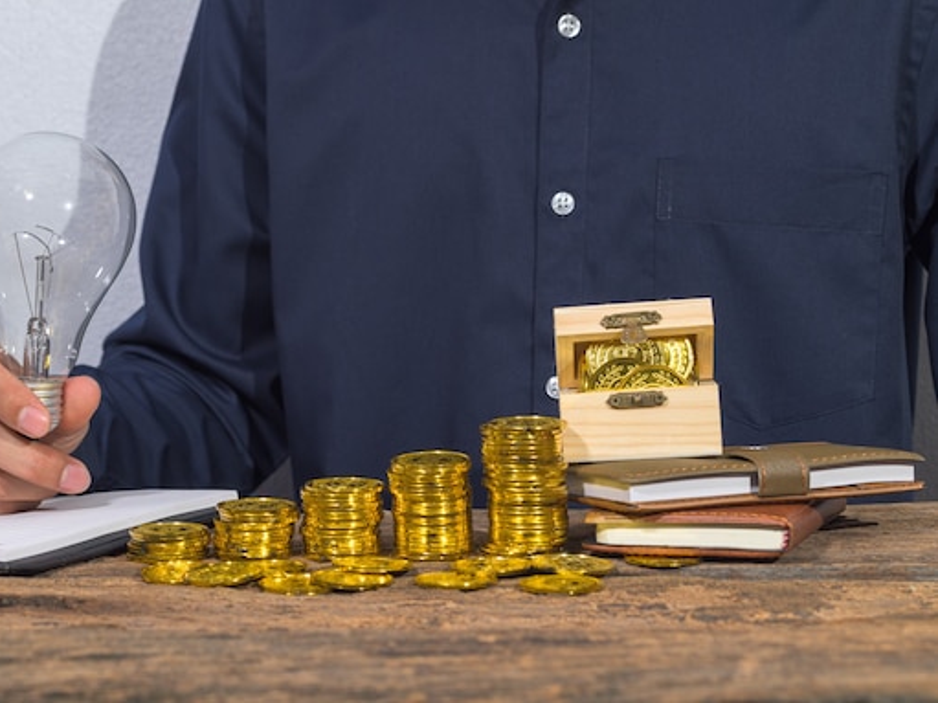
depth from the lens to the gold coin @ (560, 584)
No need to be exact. 86 cm
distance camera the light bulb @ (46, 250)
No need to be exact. 101 cm
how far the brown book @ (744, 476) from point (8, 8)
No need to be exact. 63 cm
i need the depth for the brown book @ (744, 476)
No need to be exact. 92 cm
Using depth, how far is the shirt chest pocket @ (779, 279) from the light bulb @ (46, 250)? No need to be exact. 42 cm
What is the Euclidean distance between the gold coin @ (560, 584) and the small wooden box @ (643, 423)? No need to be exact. 12 cm
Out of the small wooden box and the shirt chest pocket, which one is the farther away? the shirt chest pocket
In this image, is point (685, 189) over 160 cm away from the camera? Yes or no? no
